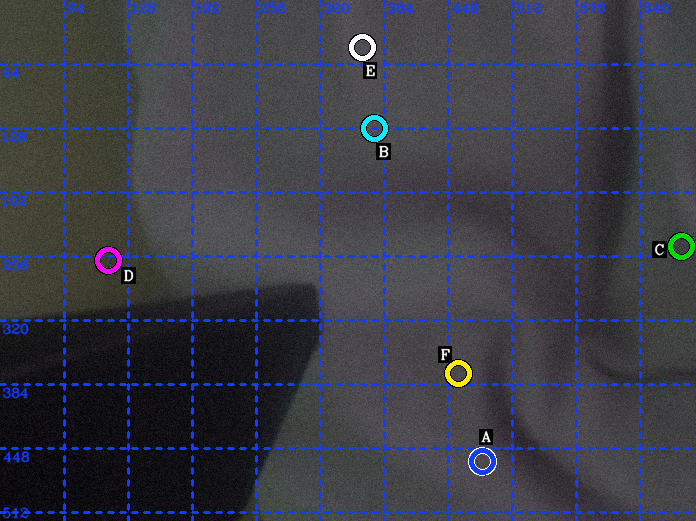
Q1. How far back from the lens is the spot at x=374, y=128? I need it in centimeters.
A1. 13.3cm

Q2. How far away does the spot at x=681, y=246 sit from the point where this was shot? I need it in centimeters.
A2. 12.6cm

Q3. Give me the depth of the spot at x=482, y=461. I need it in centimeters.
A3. 14.1cm

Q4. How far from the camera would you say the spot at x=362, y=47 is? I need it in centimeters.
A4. 13.1cm

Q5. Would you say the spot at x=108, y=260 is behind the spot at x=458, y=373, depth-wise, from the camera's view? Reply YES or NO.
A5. YES

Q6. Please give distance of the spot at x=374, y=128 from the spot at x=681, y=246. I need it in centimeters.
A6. 6.4cm

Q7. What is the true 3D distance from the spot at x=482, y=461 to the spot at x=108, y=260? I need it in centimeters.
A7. 12.3cm

